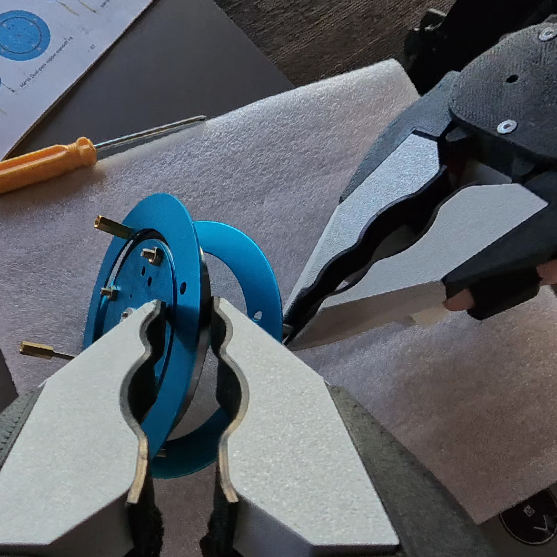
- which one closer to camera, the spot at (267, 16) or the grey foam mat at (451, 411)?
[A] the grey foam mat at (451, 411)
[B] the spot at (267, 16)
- A
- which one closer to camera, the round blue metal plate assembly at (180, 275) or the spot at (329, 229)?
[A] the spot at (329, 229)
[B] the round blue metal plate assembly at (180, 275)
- B
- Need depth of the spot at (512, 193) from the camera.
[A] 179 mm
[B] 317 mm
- A
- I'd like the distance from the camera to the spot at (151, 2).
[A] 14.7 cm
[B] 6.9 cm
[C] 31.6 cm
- C
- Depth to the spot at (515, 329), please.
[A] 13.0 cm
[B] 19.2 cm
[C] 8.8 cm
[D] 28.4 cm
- D
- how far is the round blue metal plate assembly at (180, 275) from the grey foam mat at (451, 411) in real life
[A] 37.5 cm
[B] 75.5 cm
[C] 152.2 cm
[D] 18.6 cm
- D
